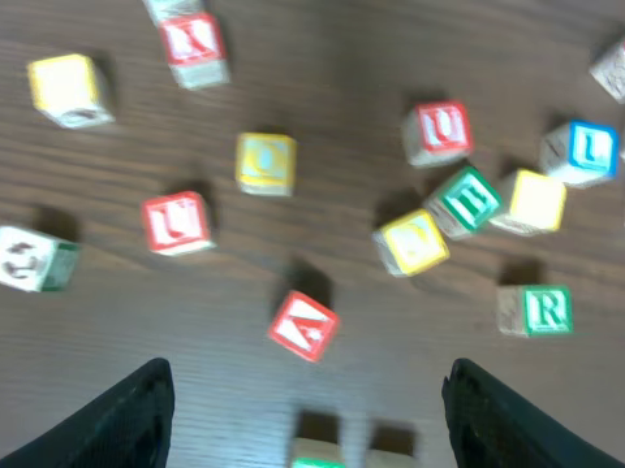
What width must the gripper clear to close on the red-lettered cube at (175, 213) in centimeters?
Side to side, the width of the red-lettered cube at (175, 213) is about 3.4 centimeters.

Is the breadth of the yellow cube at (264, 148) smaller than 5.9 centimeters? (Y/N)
Y

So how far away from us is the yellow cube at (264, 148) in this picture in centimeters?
The distance from the camera to the yellow cube at (264, 148) is 24.8 centimeters.

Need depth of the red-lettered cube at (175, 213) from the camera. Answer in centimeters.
The red-lettered cube at (175, 213) is at a depth of 24.0 centimeters.

